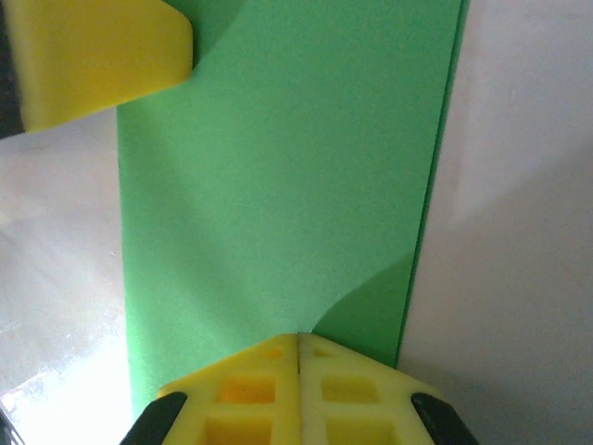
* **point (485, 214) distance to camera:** 6.2 cm
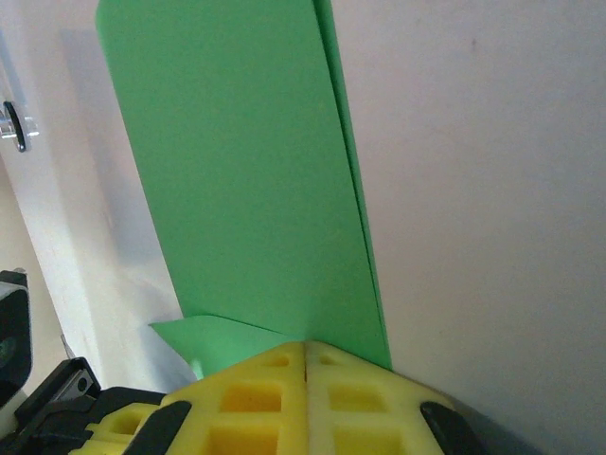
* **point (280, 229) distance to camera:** 9.0 cm
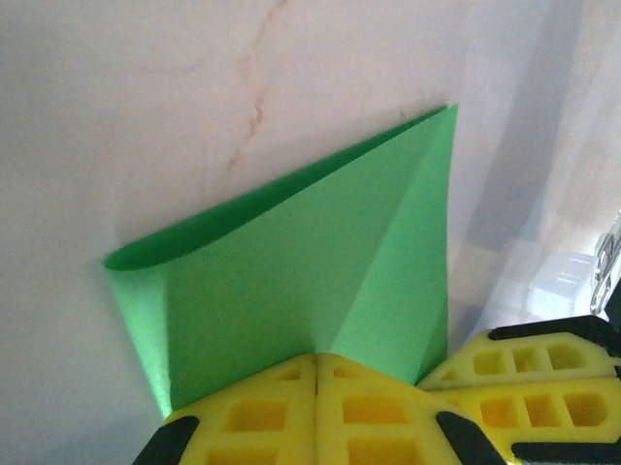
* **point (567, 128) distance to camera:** 19.2 cm
